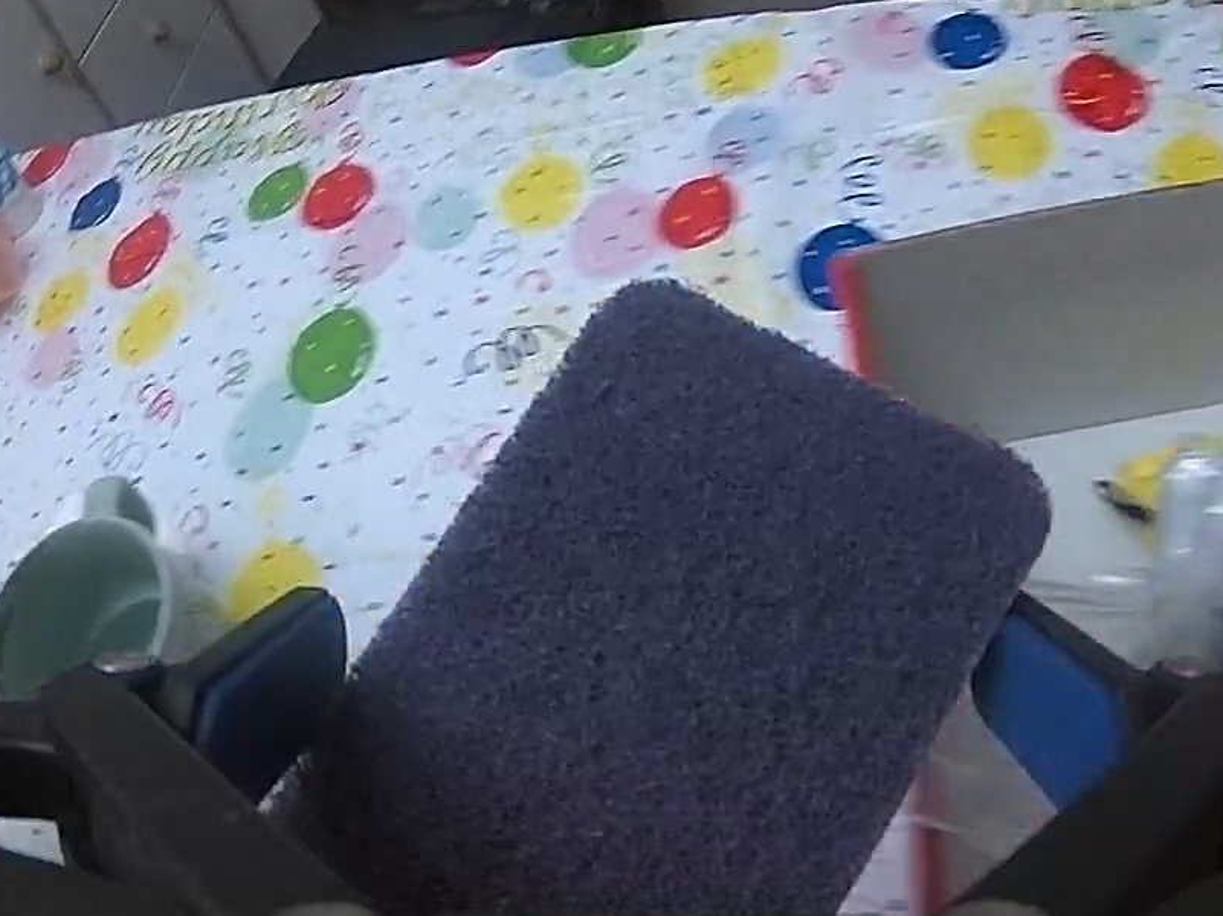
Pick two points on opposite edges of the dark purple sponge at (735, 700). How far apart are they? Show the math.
Actual size ≈ 5.8 cm
Endpoints: (443, 538), (902, 793)
Size in pixels = √((902 − 443)² + (793 − 538)²) = 525 px
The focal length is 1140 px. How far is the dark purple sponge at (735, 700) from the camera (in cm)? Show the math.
Depth = focal length × actual size ÷ size in pixels = 1140 × 5.8 ÷ 525 = 12.6 cm
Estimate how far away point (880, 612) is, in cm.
12.1
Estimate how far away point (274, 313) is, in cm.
52.7
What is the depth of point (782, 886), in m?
0.111
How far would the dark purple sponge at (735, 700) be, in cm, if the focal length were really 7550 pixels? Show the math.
Depth = focal length × actual size ÷ size in pixels = 7550 × 5.8 ÷ 525 = 83.4 cm
